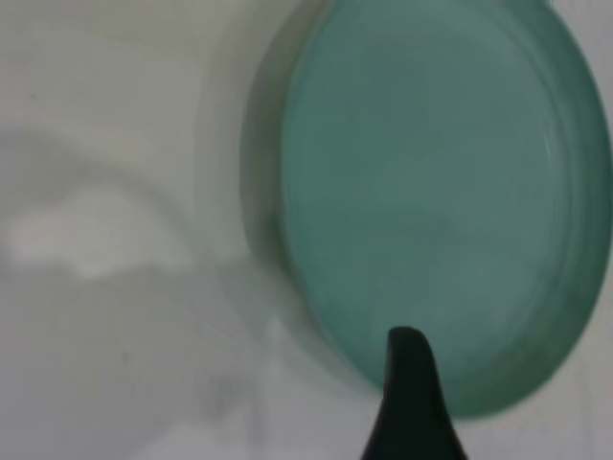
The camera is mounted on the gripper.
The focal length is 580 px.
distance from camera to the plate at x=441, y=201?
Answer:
26.7 cm
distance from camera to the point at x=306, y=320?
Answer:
23.4 cm
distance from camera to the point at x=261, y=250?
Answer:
22.3 cm
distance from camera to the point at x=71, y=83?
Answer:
19.0 cm
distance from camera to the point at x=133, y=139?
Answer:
20.0 cm
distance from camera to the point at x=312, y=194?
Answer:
23.2 cm
